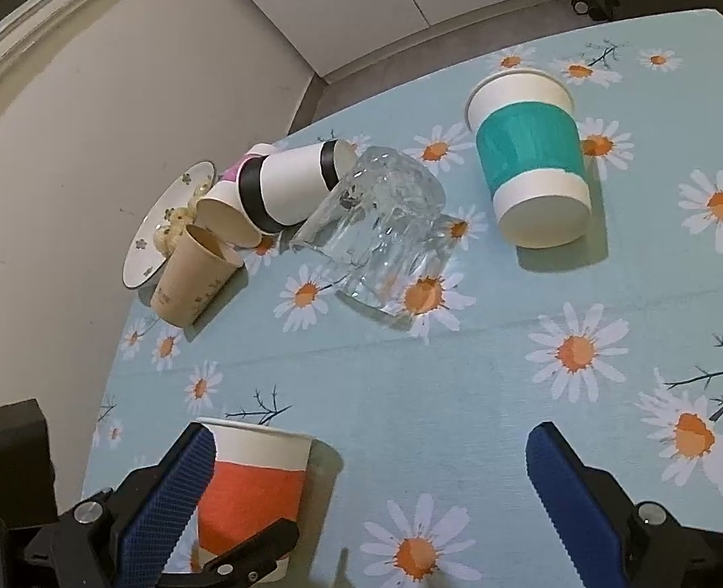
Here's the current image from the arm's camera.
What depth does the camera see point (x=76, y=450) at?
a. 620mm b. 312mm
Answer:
a
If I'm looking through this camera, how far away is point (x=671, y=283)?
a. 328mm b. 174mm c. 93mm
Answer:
b
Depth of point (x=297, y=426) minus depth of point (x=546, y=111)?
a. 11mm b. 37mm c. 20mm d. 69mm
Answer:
d
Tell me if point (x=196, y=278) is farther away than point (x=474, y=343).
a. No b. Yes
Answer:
b
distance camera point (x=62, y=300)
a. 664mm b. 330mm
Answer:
a
